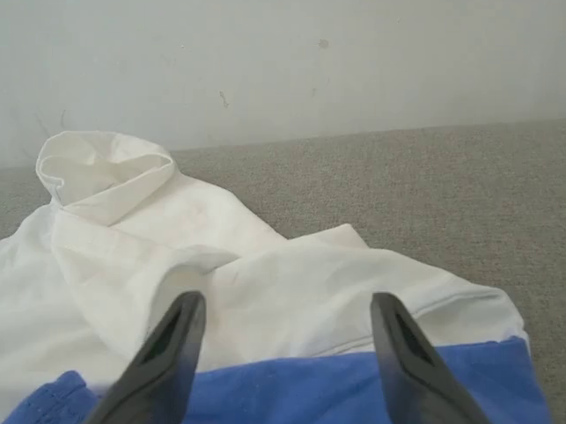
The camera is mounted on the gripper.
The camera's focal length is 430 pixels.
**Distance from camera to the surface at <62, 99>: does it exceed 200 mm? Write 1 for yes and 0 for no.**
1

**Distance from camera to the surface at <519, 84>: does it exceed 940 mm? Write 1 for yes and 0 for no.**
0

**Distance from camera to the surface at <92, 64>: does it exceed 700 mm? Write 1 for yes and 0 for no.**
0

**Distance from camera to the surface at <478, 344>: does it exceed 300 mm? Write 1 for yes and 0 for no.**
0

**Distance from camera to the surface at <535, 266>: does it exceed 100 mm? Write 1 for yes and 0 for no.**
1

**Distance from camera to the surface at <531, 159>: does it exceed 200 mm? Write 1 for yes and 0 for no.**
1

